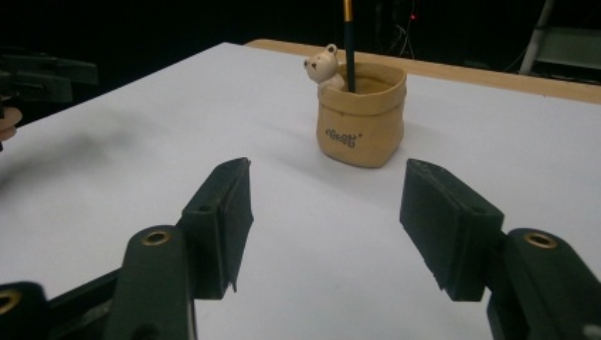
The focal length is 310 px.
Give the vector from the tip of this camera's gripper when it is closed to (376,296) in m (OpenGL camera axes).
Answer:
(0.040, -0.075, -0.085)

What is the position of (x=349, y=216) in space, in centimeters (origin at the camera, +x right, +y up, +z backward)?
(4.1, -3.8, -25.3)

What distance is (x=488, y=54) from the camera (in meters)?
1.635

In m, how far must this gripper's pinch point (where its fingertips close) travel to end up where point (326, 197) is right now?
0.162

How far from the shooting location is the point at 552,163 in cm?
26.4

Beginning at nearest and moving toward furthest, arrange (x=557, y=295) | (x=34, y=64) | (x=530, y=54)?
(x=557, y=295) → (x=34, y=64) → (x=530, y=54)

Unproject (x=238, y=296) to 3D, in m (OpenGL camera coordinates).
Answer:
(-0.042, -0.087, -0.211)

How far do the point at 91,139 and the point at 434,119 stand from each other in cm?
44.2

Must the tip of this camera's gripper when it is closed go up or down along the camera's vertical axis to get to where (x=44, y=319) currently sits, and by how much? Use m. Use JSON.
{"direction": "down", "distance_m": 0.021}

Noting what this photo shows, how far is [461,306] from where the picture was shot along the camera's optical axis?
185mm

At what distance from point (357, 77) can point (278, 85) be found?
194 mm

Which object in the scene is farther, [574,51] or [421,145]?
[574,51]

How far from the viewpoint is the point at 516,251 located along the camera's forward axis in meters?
0.063

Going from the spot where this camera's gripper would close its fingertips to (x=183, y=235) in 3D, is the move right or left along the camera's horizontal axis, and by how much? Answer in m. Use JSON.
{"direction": "left", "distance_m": 0.035}

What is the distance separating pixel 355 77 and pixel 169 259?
28.0cm

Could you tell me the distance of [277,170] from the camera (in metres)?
0.312

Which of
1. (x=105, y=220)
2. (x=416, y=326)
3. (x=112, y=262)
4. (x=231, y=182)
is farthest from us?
(x=105, y=220)

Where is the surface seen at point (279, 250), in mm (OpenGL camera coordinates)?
(-15, -62, -236)

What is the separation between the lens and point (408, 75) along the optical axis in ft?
1.431

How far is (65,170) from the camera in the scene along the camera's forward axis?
0.366m

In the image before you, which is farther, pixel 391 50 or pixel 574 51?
pixel 391 50

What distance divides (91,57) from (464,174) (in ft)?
2.871

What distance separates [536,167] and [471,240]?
0.251m

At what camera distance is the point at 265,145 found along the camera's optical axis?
350 mm

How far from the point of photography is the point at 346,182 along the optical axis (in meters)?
0.284

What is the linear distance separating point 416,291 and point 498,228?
0.143 m

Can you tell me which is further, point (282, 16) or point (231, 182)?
point (282, 16)
